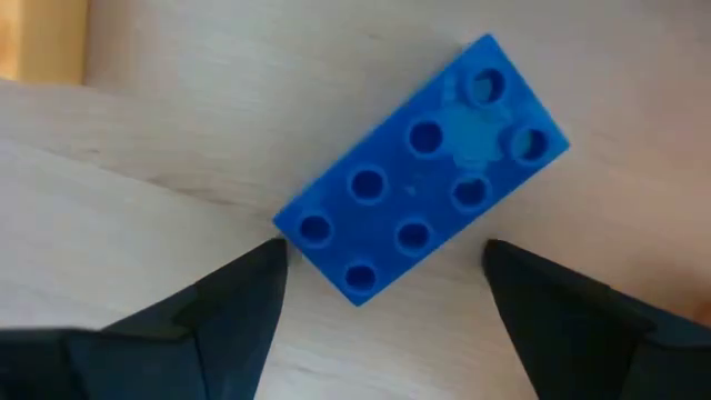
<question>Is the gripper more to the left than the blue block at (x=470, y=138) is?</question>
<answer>Yes.</answer>
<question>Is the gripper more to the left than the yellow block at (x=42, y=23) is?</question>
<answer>No.</answer>
